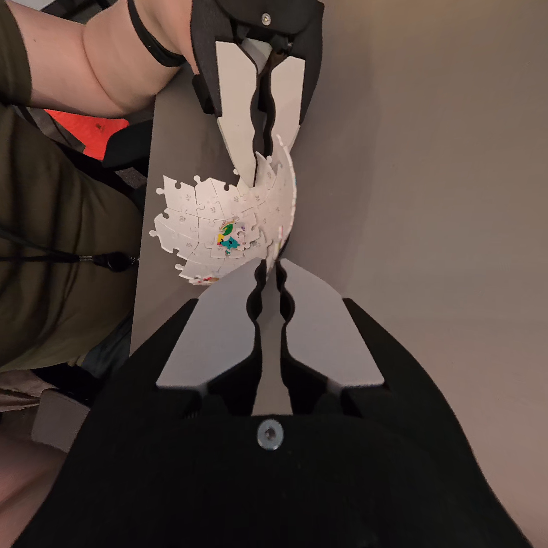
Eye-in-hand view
Which of these is closer to the viewer: pixel (39, 266) or pixel (264, 139)? Pixel (264, 139)
From this vantage point, how far off is pixel (317, 238)? (Unit: mm) Say it as you would aloud. Two hundred millimetres
Judging from the image, how far is pixel (426, 246) from pixel (317, 238)? (Unit: mm) Say it as you would aloud. Eighty-two millimetres
